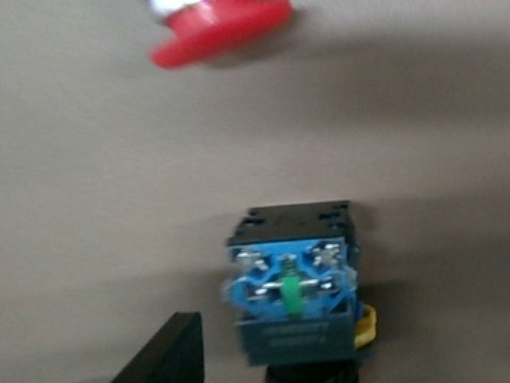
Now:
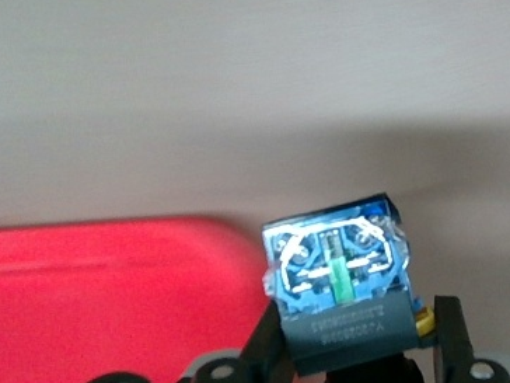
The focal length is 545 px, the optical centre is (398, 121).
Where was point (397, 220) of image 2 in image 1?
moved
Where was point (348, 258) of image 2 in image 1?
moved
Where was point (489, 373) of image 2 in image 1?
on the gripper
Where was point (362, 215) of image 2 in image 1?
moved
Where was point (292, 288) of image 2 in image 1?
moved
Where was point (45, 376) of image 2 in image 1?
out of view
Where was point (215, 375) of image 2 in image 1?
on the gripper
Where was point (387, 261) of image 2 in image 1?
moved
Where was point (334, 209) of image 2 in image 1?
moved
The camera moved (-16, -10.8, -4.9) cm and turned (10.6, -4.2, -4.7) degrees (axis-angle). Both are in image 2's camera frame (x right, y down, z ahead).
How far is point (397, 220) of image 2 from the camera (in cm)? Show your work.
In image 1: it moved, so can't triangulate
Depth by eye ≈ 14.2 cm
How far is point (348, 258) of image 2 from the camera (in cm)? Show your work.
In image 1: it moved, so can't triangulate
Depth by eye ≈ 13.5 cm
